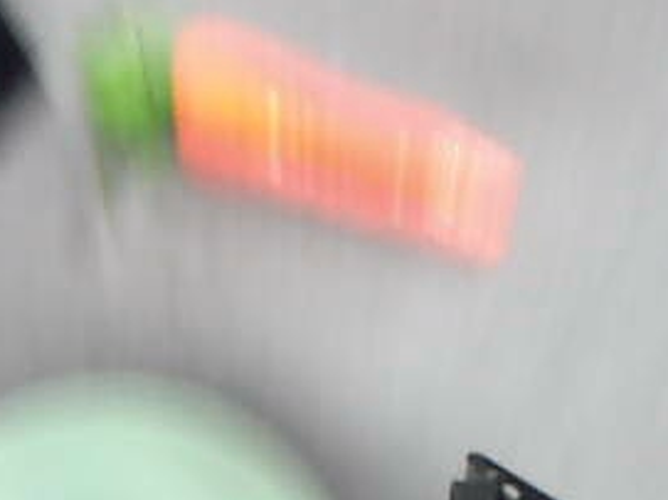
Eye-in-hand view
Estimate how far from the lens the spot at (481, 205) is. Measure in cm.
approximately 43cm

Estimate how far from the lens the carrot near (343, 146) is. Measure in cm.
approximately 45cm

Estimate how far from the lens the spot at (67, 343) is. Measure in cm.
approximately 43cm

Estimate how far from the lens the spot at (334, 368) is. Measure in cm.
approximately 41cm

Estimate how far from the lens the spot at (422, 464) is. Measure in cm.
approximately 38cm

